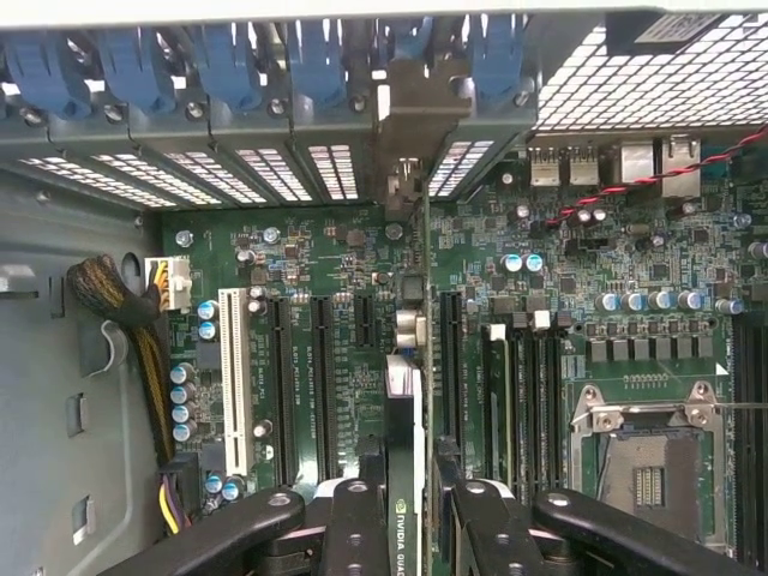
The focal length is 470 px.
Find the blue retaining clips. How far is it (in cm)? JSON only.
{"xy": [229, 61], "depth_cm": 10.2}
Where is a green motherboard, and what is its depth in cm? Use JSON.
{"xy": [325, 240], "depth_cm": 22.5}
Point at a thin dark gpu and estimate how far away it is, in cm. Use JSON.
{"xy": [408, 409], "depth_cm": 15.1}
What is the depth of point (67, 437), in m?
0.16
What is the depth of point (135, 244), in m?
0.21
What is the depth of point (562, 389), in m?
0.23
